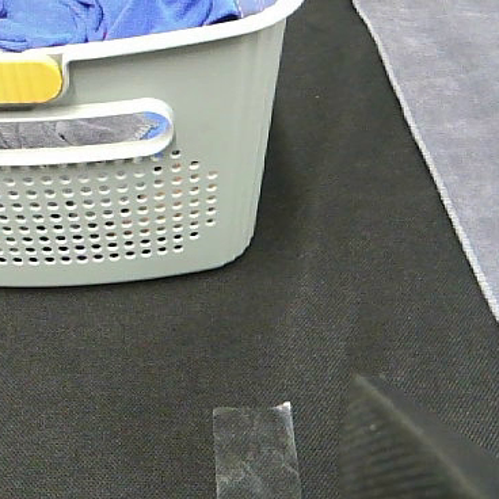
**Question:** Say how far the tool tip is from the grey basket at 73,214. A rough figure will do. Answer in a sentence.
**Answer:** Distance is 28cm.

